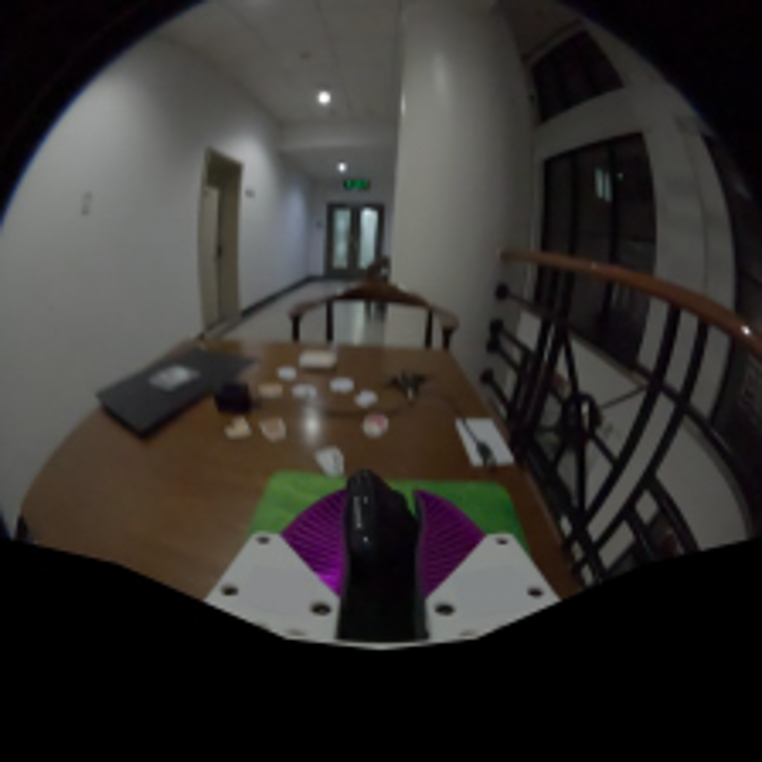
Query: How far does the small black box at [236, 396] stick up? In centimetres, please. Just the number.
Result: 3
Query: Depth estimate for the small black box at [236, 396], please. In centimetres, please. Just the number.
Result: 40
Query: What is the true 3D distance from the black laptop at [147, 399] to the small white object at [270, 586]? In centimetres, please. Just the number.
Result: 47
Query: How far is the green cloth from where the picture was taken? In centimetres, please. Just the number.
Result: 28
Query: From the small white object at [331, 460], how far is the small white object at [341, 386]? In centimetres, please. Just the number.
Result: 20
